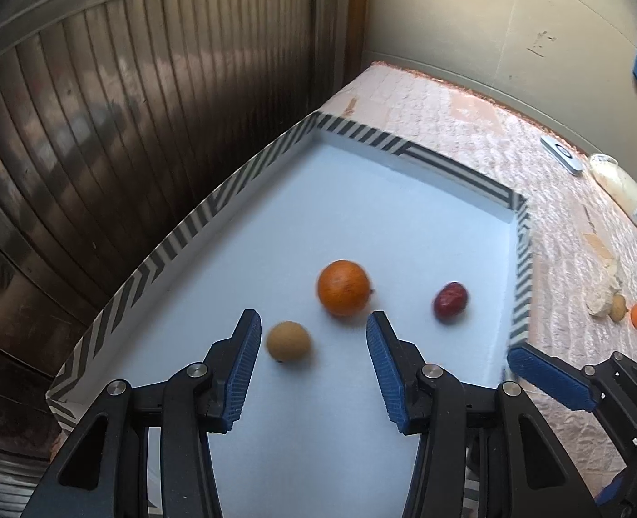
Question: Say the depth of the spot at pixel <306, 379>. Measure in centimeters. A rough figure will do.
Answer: 15 centimeters

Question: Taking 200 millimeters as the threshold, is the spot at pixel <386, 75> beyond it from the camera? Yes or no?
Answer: Yes

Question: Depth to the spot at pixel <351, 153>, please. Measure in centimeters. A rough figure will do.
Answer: 27 centimeters

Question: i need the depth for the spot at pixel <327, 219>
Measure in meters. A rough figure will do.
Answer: 0.22 meters

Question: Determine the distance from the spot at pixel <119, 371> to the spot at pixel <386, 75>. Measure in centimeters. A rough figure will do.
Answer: 58 centimeters

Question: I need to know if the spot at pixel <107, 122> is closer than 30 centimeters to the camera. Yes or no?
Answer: Yes

